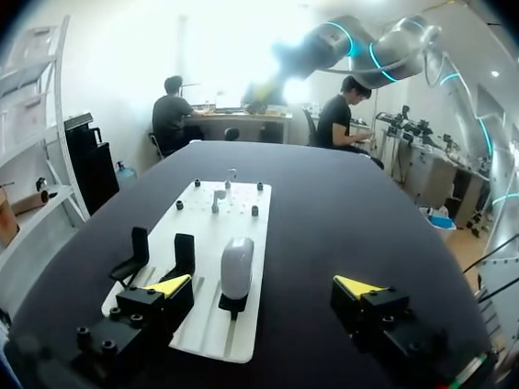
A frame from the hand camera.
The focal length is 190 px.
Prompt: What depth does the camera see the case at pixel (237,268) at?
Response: Estimated at 14 centimetres.

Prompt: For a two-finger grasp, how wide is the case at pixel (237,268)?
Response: Roughly 2 centimetres.

